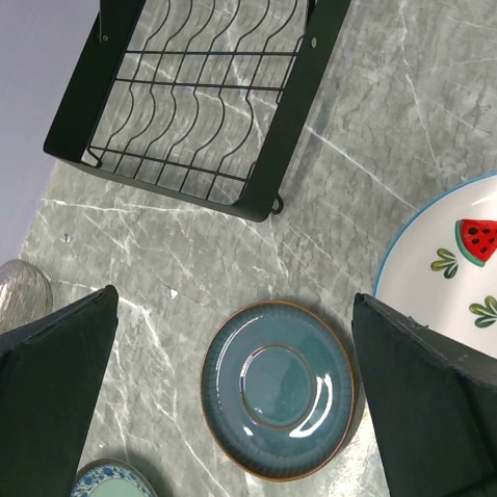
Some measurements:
The teal plate at <278, 399> lies to the gripper's right.
